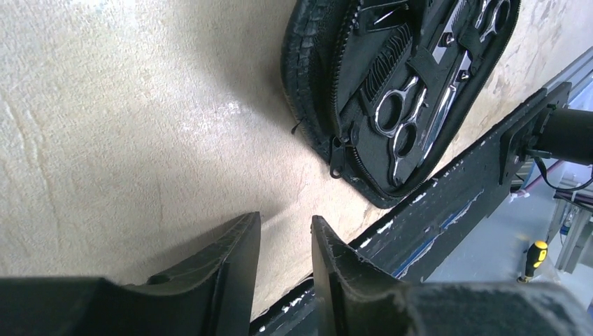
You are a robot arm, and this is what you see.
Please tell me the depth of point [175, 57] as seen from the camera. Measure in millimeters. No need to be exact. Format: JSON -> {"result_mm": 105}
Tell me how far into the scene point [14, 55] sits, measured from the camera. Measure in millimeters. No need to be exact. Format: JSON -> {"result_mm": 80}
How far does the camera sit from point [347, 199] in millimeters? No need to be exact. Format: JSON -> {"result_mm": 196}
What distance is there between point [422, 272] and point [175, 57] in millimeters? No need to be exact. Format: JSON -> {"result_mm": 293}
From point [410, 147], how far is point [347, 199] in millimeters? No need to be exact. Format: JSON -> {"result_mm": 56}
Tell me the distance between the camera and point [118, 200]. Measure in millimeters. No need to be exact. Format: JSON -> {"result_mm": 108}
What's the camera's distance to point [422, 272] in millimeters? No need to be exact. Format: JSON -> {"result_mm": 300}
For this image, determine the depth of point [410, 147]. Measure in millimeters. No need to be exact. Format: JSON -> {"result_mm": 204}
